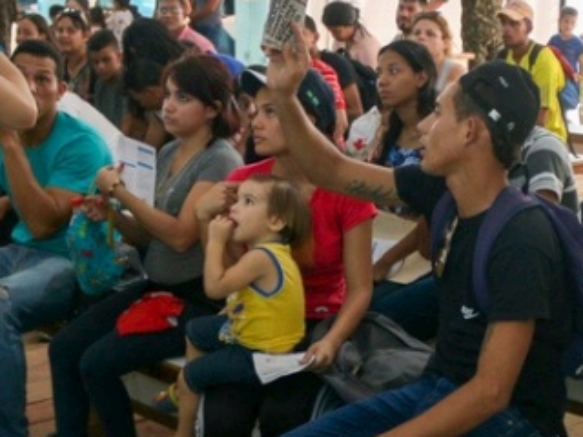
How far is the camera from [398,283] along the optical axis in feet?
14.3

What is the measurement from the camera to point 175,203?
374cm

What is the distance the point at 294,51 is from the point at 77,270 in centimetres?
154

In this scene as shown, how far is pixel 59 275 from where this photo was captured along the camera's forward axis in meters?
4.15

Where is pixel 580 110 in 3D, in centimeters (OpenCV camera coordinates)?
(222, -83, 1014)

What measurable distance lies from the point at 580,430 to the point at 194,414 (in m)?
1.57

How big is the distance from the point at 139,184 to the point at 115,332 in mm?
439

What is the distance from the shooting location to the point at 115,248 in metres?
3.99

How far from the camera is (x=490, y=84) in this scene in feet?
8.68

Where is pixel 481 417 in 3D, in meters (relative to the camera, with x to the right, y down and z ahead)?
(0.38, 0.39, 2.60)

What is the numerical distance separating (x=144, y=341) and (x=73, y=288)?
578mm

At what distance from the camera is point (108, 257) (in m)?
3.98

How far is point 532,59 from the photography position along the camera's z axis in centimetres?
711

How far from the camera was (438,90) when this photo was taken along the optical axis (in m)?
5.89

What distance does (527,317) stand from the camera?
2.53 metres

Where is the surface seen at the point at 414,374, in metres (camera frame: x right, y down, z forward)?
(0.29, 0.36, 3.08)

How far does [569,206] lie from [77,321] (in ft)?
4.78
